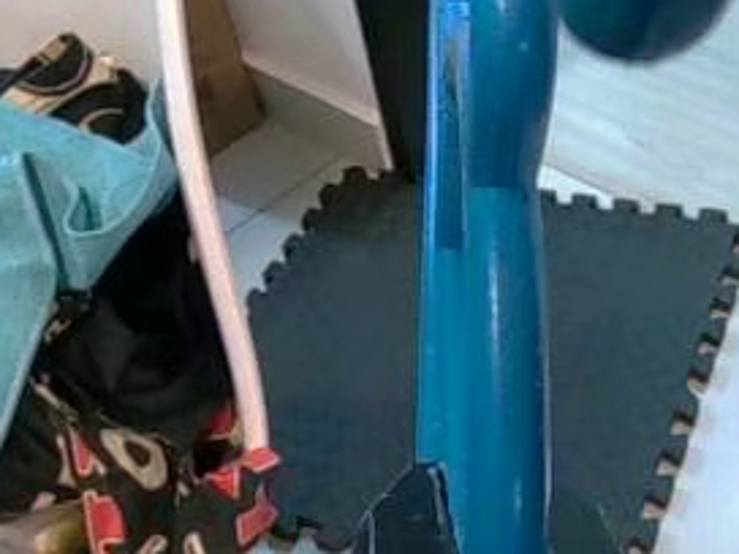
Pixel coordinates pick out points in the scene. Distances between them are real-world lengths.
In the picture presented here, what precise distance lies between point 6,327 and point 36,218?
54mm

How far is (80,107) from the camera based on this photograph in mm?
562

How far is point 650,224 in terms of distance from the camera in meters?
1.285

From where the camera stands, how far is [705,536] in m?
0.995

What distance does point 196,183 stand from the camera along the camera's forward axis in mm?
487

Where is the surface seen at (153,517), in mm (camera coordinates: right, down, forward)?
(-99, 111, 500)

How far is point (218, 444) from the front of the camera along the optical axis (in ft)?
1.792

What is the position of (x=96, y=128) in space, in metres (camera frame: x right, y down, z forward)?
(-0.139, -0.074, 0.566)

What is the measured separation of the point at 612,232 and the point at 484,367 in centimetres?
123.7

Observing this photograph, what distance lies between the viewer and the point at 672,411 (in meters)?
1.084

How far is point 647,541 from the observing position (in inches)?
39.17

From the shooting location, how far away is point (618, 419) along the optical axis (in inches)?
42.81

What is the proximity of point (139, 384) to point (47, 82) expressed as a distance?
0.157 meters

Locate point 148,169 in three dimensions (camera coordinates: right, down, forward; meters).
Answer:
(-0.099, -0.046, 0.495)

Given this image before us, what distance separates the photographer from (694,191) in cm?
132.4

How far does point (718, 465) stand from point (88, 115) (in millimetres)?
725
